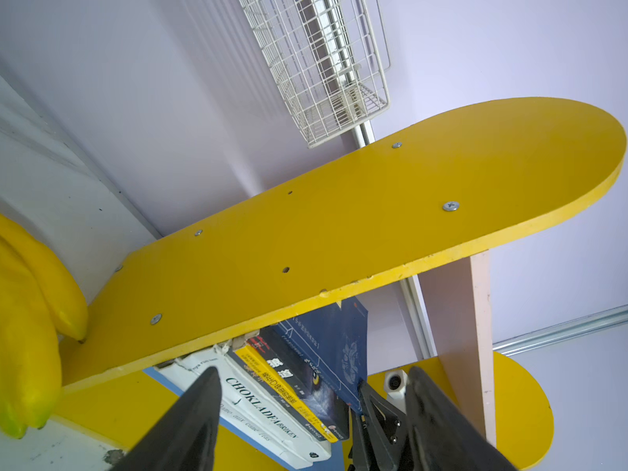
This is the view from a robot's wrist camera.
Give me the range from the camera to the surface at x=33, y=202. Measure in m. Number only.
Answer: 0.309
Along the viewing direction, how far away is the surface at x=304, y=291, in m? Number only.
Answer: 0.192
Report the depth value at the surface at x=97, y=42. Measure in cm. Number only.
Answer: 34.0
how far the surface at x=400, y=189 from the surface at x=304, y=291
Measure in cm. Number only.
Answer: 11.9
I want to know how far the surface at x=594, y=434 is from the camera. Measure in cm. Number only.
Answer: 59.1
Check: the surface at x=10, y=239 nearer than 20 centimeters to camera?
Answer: No
